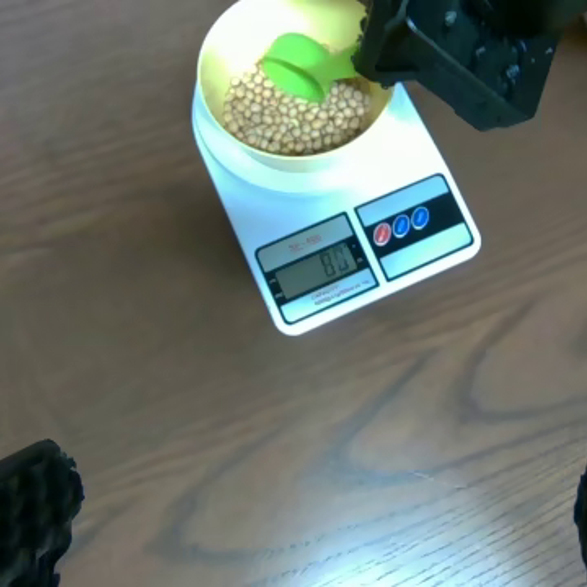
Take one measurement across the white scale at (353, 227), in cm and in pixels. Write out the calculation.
Real size ≈ 15.0 cm
Edges: (230, 220), (427, 134)
Size in the image = √((427 - 230)² + (220 - 134)²) = 215 px
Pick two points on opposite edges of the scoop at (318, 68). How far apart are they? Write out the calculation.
Real size ≈ 5.7 cm
Edges: (261, 59), (354, 75)
Size in the image = √((354 - 261)² + (75 - 59)²) = 94 px
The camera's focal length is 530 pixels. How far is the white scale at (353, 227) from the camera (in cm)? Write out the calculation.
Depth = focal length × real size / size in the image = 530 × 15.0 / 215 = 37.0 cm
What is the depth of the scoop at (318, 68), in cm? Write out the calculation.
Depth = focal length × real size / size in the image = 530 × 5.7 / 94 = 32.1 cm
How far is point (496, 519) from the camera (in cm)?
33.3
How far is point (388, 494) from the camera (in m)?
0.335
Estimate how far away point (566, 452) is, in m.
0.343
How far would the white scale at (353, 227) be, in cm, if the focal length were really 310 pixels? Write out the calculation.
Depth = focal length × real size / size in the image = 310 × 15.0 / 215 = 21.6 cm
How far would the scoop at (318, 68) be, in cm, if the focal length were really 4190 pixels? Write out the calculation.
Depth = focal length × real size / size in the image = 4190 × 5.7 / 94 = 254.1 cm
